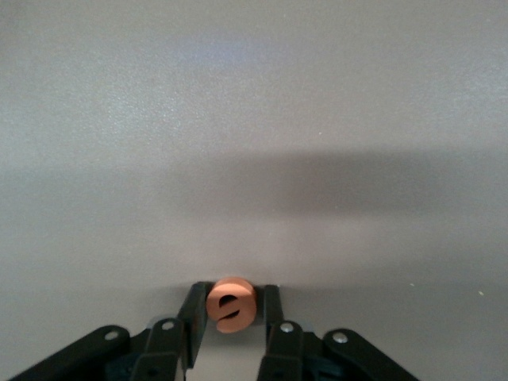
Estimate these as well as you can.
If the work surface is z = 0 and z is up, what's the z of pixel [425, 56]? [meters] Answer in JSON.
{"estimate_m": 0.000}
